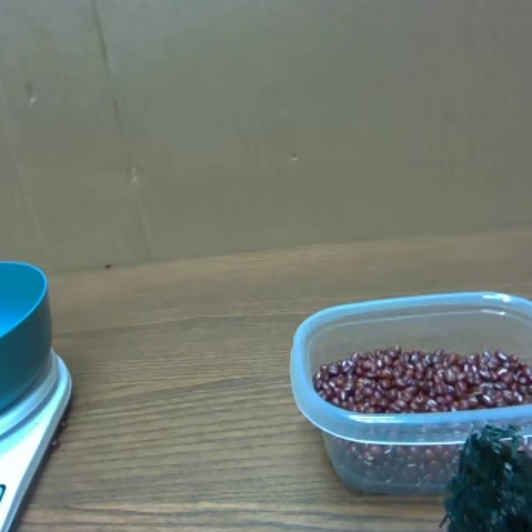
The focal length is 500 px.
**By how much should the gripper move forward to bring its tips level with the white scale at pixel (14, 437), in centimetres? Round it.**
20 centimetres

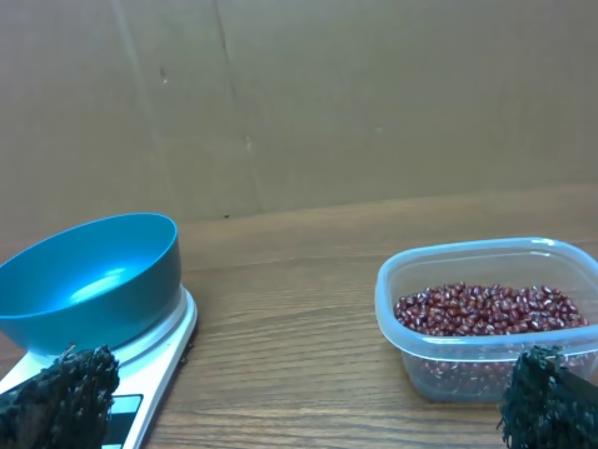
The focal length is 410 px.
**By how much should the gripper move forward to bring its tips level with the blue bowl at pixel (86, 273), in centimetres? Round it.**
29 centimetres

